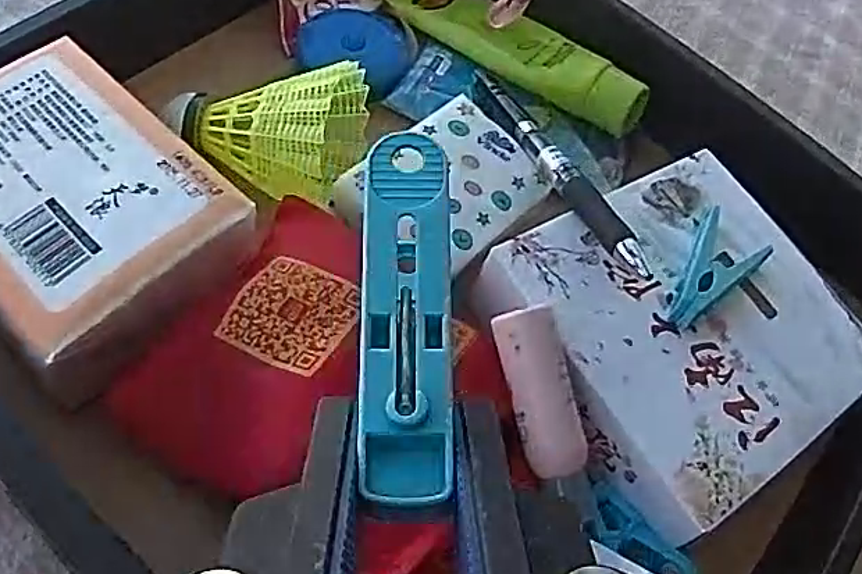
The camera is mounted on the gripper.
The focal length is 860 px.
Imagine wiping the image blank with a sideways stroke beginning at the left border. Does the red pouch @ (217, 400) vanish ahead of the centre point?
yes
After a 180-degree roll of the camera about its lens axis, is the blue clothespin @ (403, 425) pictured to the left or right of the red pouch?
left
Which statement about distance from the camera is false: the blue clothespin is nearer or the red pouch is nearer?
the red pouch is nearer
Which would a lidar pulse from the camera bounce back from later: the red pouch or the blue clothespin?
the red pouch
